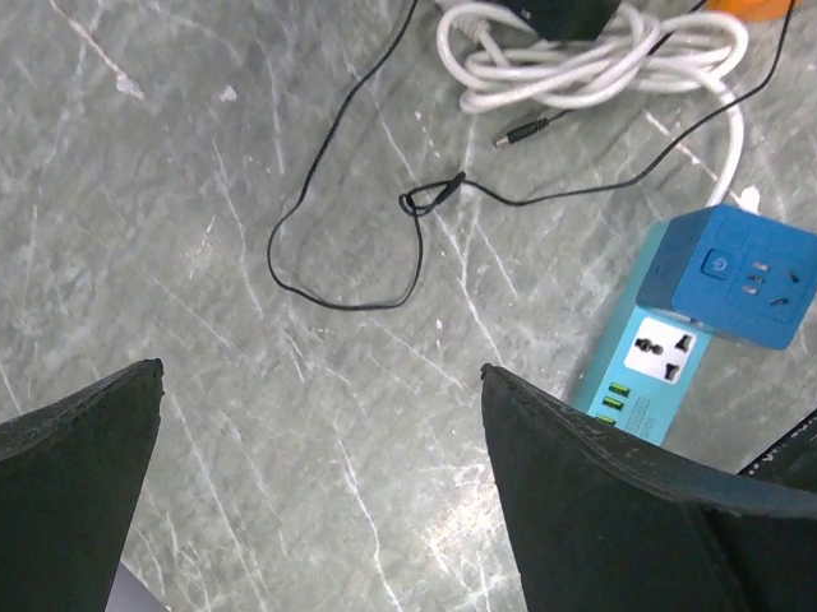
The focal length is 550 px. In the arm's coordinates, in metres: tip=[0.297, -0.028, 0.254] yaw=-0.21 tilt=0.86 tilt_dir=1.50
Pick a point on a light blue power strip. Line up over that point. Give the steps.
Light blue power strip: pixel (635, 388)
Where the gripper would land: (387, 320)
Offset right in the picture ≈ 0.156 m
Offset up in the picture ≈ -0.036 m
Picture right, in the arm's axes = (cos(yaw), sin(yaw)) = (cos(-0.21), sin(-0.21)) = (0.978, -0.208)
Picture up, in the arm's axes = (-sin(yaw), cos(yaw)) = (0.208, 0.978)
Move = offset right · picture right + offset up · picture up = 0.156 · (0.978, -0.208) + (-0.036) · (0.208, 0.978) = (0.145, -0.068) m
New position = tip + move = (0.297, -0.028) + (0.145, -0.068) = (0.442, -0.096) m
Length of the move = √(0.145² + (-0.068)²) = 0.160 m
Lined up before the move (within 0.02 m)? 0.160 ≥ 0.02, so no
